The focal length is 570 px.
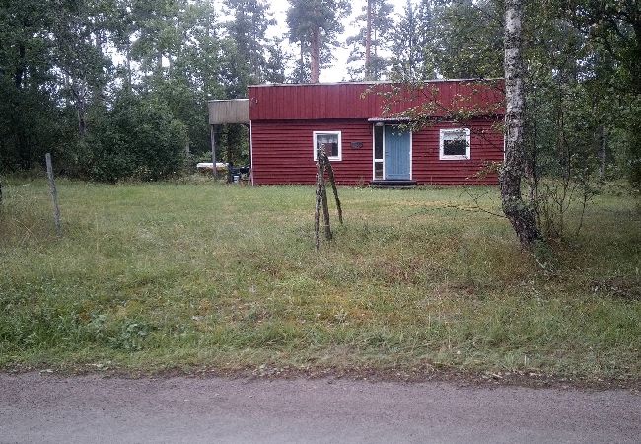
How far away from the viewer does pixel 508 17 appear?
314 inches

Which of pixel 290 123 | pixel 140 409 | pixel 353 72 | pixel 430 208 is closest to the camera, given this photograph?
pixel 140 409

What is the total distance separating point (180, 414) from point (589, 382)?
319cm

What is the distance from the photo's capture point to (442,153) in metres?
22.1

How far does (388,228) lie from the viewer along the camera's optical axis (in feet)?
34.0

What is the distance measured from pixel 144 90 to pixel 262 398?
35695 millimetres

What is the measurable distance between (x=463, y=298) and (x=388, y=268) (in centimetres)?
131

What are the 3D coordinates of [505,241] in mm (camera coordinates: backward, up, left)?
(-9062, -305, -2937)

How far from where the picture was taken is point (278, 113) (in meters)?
22.6

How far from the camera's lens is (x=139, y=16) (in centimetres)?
3719

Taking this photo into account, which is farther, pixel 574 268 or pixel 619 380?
pixel 574 268

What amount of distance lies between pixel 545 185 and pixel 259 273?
14.5ft

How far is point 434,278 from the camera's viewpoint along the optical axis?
7.47m

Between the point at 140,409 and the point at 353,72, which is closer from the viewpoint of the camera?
the point at 140,409

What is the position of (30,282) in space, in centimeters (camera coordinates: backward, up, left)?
(-706, -75, 359)

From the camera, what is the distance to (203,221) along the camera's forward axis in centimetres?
1187

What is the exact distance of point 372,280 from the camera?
7391 millimetres

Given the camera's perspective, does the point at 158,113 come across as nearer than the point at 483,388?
No

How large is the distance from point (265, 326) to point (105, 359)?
156 centimetres

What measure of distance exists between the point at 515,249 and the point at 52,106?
86.4ft

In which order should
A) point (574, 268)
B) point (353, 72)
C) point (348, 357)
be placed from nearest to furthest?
point (348, 357) < point (574, 268) < point (353, 72)

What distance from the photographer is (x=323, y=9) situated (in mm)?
41156

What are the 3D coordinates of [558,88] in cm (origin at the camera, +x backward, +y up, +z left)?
(-837, 196, -349)
